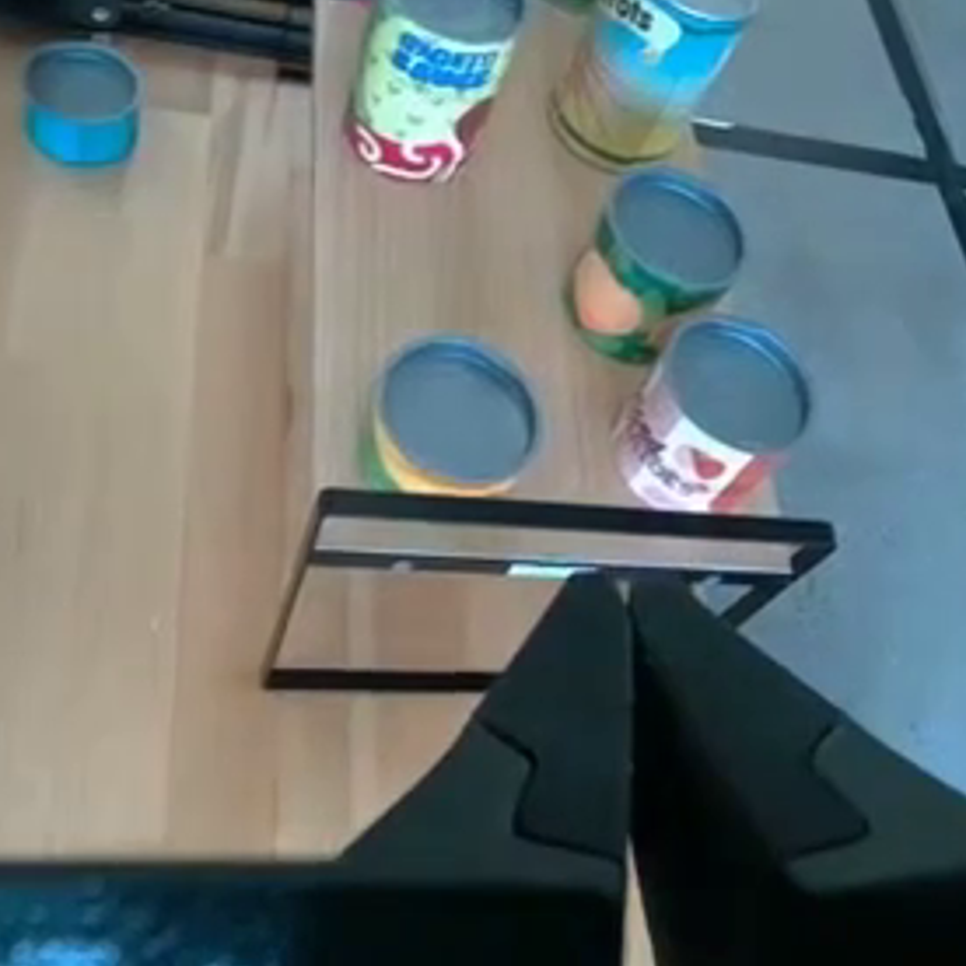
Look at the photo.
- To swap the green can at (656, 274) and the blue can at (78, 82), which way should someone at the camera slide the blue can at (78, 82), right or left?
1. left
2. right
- 2
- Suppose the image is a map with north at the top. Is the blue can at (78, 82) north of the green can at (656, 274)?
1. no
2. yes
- 2
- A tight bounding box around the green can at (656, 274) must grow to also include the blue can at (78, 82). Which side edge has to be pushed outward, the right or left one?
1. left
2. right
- 1
